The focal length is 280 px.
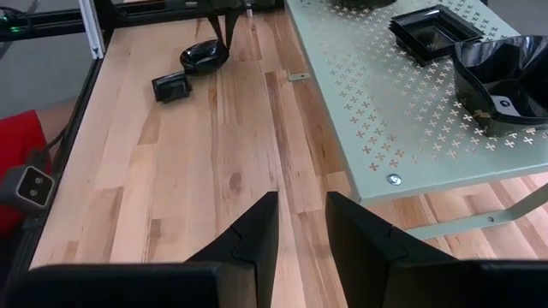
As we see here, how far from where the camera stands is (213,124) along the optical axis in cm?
44.4

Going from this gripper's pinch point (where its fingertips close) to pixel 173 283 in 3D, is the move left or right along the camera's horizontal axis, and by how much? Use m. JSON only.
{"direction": "left", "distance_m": 0.024}

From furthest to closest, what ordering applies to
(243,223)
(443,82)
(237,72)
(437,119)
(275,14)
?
(275,14) → (237,72) → (443,82) → (437,119) → (243,223)

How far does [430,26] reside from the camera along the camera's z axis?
0.28 metres

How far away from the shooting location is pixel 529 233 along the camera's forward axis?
1.058ft

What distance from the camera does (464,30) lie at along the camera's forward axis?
0.27 metres

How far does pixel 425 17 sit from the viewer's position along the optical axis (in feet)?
0.94

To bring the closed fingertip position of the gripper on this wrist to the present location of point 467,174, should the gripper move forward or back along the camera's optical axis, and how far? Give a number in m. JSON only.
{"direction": "forward", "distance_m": 0.093}

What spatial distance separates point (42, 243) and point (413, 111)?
44.9cm

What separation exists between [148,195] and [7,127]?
45.4 cm

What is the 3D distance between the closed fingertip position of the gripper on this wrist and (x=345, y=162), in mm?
115

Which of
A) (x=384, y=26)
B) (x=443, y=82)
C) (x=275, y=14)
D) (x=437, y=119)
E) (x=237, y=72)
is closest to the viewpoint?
(x=437, y=119)

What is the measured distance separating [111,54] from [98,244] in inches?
16.16

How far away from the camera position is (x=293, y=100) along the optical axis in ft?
1.53

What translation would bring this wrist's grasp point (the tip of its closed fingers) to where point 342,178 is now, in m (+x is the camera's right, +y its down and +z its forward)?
(0.076, 0.015, 0.268)

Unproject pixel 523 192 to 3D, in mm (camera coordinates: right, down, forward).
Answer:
(315, 50, 353)

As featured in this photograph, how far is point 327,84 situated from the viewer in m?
0.26

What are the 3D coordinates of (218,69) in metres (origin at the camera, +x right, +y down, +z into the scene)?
(-0.114, -0.159, 0.521)

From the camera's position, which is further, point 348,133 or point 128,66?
point 128,66

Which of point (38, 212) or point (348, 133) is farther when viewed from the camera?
point (38, 212)

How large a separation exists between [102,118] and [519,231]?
2.024 ft

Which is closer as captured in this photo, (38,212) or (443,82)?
(443,82)

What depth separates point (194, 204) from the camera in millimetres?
364

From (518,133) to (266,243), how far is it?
0.825 feet

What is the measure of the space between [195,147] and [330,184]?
8.16 inches

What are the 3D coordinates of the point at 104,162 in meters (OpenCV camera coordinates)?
(-0.260, 0.013, 0.407)

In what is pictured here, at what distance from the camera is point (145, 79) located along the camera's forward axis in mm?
513
